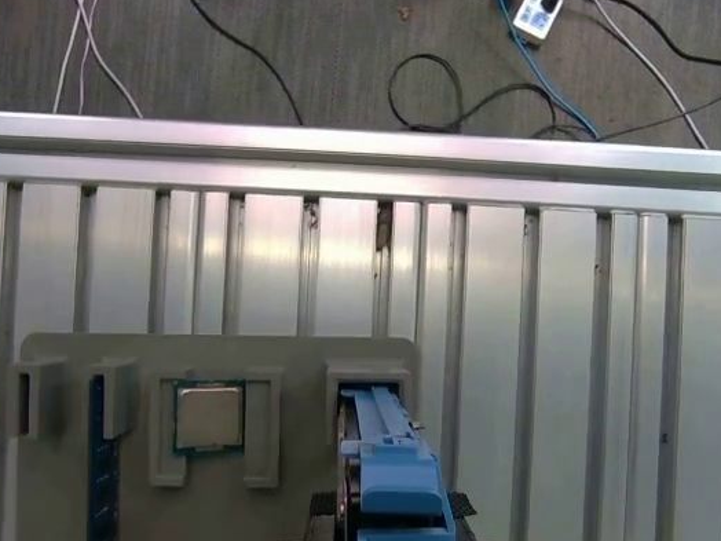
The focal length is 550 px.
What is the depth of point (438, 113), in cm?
115.2
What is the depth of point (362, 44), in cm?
115.0
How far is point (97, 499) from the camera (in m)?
0.261
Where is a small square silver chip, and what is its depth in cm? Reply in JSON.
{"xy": [209, 416], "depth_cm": 27.3}
